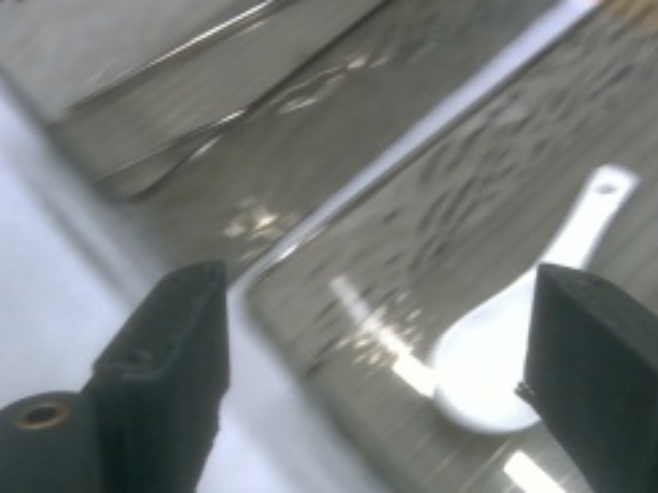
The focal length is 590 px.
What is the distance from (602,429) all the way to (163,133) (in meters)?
0.269

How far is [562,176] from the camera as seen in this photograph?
0.256 metres

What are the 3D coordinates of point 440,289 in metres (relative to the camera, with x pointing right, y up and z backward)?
(0.045, -0.017, -0.236)

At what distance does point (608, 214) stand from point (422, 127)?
0.094 metres

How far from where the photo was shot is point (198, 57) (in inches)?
13.03

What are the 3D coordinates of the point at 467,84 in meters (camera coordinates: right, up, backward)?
(0.068, 0.080, -0.292)

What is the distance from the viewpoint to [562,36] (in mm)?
201

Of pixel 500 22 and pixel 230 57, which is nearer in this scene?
pixel 500 22

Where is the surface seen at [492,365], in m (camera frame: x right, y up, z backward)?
(0.056, -0.041, -0.200)

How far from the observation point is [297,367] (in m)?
0.227

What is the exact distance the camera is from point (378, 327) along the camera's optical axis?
0.757 feet

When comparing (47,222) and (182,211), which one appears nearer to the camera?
(182,211)

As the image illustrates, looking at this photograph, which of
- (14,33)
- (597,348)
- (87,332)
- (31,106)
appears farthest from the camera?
(31,106)

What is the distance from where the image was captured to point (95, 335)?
0.248 metres

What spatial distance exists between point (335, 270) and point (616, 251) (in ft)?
0.400

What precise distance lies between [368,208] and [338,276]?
26 millimetres

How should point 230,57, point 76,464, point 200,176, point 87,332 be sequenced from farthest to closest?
point 230,57, point 87,332, point 200,176, point 76,464

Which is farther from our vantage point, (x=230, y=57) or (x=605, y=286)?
(x=230, y=57)

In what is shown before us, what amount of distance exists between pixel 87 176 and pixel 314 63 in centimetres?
14.9

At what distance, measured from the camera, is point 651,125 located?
0.870ft

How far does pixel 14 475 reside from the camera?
0.183 ft

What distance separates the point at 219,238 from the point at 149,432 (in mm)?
163

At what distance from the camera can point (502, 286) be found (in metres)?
0.233
